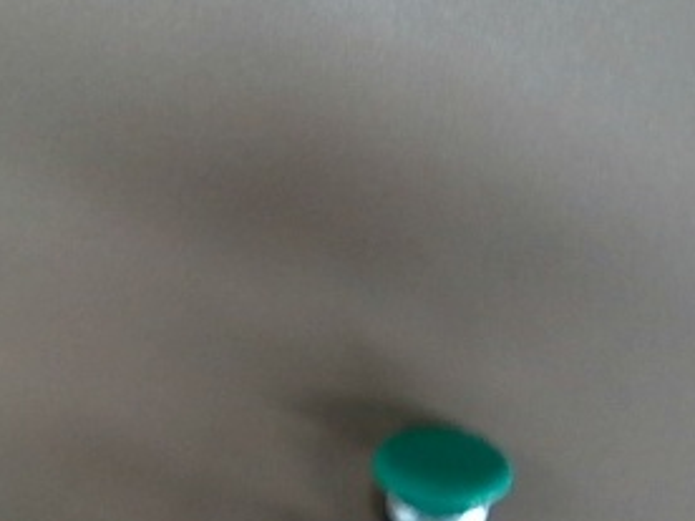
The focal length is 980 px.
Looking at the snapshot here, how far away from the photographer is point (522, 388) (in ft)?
0.952

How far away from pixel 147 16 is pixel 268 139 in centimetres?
4.6

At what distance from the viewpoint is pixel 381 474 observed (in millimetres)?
266

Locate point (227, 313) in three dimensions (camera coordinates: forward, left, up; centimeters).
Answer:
(28.4, 3.5, -1.6)

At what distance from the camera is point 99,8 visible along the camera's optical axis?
0.265 m

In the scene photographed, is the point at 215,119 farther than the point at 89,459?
No

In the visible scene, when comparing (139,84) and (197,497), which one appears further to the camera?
(197,497)

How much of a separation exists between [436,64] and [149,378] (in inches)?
4.80

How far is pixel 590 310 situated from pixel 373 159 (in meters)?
0.076

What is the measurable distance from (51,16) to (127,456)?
0.429 ft

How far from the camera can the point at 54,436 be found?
293mm

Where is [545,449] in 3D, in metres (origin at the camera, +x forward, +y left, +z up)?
(0.295, -0.059, -0.057)

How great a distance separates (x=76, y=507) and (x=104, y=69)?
0.444ft

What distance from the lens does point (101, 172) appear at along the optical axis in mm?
275

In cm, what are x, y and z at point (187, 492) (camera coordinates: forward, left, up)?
(29.7, 5.0, -7.3)

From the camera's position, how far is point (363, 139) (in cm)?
27.3

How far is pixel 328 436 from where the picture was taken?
293mm

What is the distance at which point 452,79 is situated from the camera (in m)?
0.270

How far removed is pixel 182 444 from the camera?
11.56 inches

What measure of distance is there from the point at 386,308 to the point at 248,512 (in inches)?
3.11
